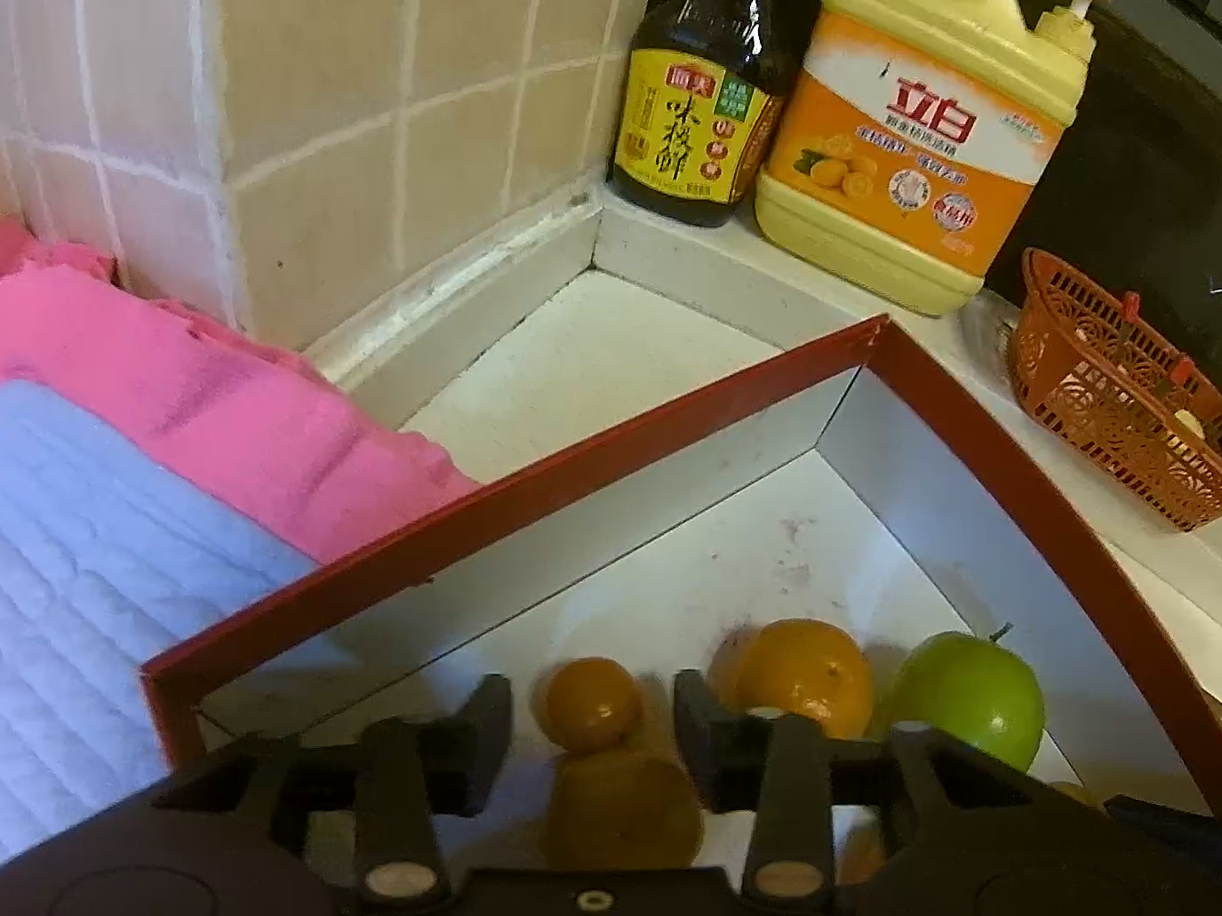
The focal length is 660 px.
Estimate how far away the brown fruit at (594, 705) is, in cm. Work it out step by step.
Physical size ≈ 2.4 cm
Edges: (544, 705), (642, 705)
Apparent size = 642 - 544 = 98 px
Distance from the camera = focal length * physical size / apparent size = 660 * 2.4 / 98 = 16.2 cm
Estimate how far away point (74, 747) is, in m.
0.143
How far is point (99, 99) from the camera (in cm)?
13.2
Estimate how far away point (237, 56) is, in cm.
11.9
